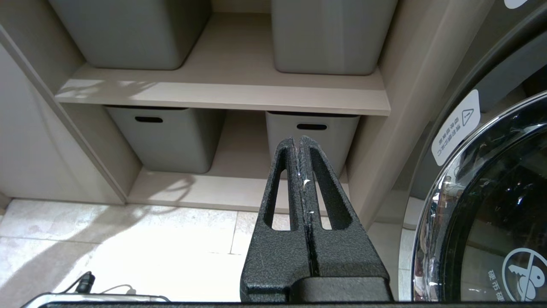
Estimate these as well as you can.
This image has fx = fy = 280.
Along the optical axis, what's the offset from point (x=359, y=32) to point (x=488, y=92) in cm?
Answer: -25.9cm
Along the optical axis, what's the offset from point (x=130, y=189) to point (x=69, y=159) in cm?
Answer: -16.7cm
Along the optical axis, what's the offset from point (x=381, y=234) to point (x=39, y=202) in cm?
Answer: 23.6cm
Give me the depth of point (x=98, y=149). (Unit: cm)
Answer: 73.5cm
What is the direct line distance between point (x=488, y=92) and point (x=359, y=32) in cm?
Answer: 32.1cm
